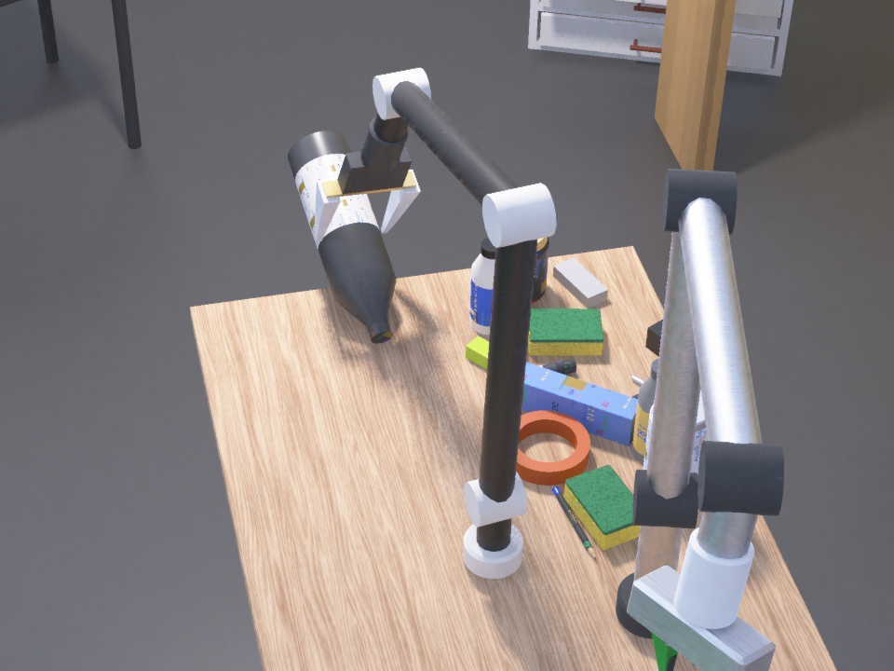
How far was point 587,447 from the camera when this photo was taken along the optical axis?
2395 mm

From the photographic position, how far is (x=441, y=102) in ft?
13.626

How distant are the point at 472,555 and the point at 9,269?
1749 millimetres

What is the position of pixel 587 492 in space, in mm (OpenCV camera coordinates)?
(169, 190, 2326)

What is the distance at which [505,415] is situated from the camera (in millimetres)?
2088

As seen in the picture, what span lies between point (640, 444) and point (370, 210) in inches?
20.21

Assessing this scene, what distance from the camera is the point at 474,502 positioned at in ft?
7.213

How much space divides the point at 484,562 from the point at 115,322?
5.065ft

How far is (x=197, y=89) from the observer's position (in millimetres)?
4177

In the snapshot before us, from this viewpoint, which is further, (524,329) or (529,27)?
(529,27)

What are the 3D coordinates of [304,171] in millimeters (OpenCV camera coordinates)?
(-196, -225, 2636)

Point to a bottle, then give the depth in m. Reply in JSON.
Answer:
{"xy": [346, 236], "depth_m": 2.573}

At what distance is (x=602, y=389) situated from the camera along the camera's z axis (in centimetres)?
243.9

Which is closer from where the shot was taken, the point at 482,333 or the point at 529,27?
the point at 482,333

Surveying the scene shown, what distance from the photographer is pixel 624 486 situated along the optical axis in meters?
2.335

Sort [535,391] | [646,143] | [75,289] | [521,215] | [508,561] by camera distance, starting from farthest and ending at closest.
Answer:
[646,143] > [75,289] > [535,391] > [508,561] > [521,215]

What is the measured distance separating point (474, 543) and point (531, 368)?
29.9 cm

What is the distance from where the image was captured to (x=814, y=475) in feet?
10.956

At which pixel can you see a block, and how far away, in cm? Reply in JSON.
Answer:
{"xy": [580, 282], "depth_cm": 263.9}
